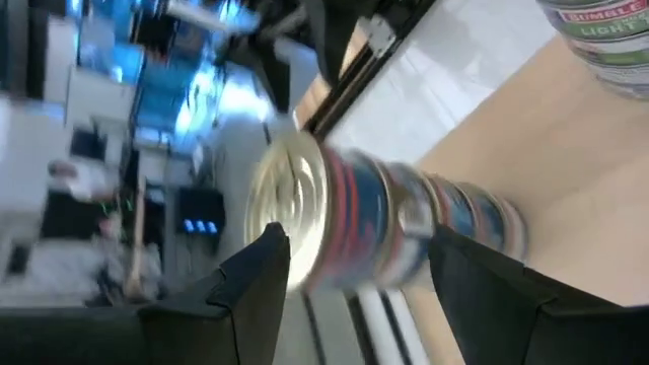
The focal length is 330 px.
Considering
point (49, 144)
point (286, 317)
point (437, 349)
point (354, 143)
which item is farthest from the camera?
point (49, 144)

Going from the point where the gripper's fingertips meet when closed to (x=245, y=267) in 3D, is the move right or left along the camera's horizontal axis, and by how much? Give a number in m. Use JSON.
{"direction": "left", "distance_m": 0.029}

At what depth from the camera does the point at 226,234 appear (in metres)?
3.652

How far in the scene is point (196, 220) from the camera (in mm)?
3620

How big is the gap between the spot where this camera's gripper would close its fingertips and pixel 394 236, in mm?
55

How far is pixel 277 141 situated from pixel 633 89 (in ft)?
0.755

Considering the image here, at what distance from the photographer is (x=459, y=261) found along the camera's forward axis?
0.273 feet

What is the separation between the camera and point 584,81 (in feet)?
0.811

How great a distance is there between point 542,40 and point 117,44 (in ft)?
16.067

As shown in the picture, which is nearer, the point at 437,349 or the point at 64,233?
the point at 437,349

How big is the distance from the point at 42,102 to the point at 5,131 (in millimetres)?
549

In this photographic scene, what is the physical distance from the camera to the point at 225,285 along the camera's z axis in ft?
0.217

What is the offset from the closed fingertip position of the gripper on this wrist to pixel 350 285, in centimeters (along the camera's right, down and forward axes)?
(0.1, 2.9, 4.8)

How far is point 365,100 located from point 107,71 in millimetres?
4708

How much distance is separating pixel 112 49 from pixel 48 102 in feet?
3.484

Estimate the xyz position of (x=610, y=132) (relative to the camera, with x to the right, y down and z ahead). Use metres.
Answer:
(0.199, -0.038, 0.229)

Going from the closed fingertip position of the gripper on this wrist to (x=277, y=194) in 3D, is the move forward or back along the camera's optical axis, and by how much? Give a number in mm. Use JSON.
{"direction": "forward", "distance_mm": 63}

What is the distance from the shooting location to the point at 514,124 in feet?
0.936

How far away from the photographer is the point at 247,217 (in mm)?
195

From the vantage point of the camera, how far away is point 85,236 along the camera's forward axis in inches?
135.65

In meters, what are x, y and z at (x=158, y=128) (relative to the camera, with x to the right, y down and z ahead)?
(-2.493, -0.852, 4.812)

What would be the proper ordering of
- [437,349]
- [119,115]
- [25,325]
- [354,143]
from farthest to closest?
[119,115] > [354,143] > [437,349] > [25,325]

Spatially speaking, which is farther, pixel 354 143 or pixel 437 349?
pixel 354 143

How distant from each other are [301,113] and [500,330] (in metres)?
0.866

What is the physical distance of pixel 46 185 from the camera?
3.663 metres

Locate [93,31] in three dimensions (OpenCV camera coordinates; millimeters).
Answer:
(-2800, -1844, 3882)

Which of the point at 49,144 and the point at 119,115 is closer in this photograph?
the point at 49,144
